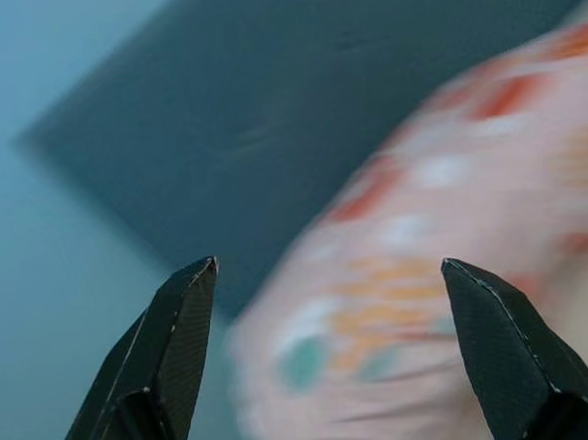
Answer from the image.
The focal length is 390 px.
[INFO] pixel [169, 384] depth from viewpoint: 7 cm.
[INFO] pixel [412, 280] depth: 27 cm.
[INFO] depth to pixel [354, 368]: 26 cm.
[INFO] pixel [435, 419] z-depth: 25 cm.
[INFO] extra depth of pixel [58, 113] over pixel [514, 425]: 42 cm.
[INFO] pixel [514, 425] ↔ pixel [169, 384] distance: 7 cm.
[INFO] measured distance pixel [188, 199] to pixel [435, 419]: 42 cm.
